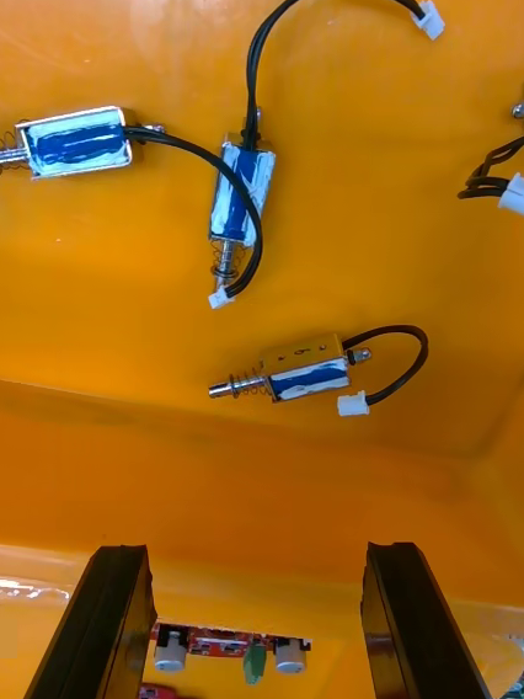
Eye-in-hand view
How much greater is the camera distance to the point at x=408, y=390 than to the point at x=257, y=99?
58mm
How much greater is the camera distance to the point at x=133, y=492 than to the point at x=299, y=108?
24mm
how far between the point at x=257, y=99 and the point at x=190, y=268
58mm
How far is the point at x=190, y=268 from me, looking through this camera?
166mm
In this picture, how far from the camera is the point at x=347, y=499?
183mm
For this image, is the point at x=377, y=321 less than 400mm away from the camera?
Yes
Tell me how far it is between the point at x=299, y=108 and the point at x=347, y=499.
136mm
